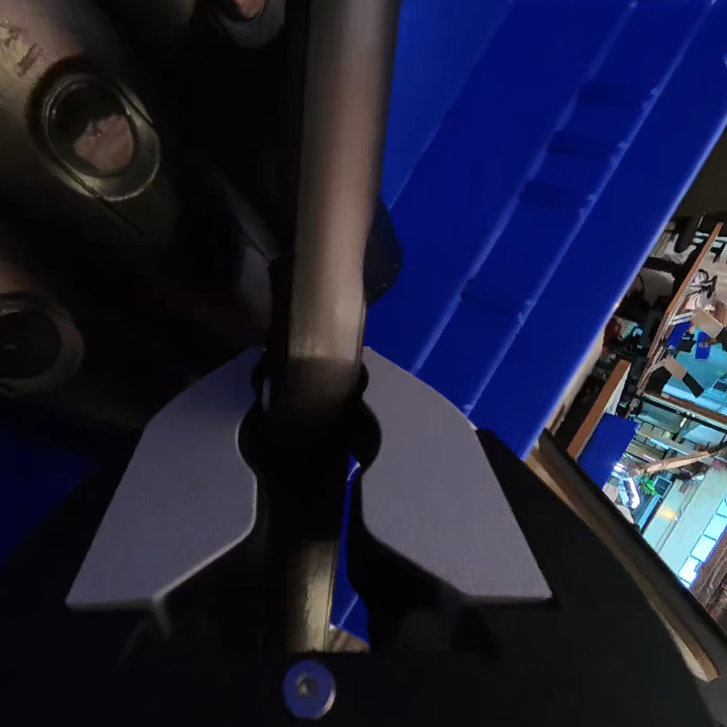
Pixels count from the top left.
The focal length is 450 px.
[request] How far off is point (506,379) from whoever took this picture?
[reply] Approx. 0.177m
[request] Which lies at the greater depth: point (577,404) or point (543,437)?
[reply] Point (577,404)
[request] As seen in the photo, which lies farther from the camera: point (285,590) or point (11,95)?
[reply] Point (285,590)
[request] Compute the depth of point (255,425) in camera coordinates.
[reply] Approx. 0.101m
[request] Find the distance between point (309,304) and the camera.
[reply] Approx. 0.087m
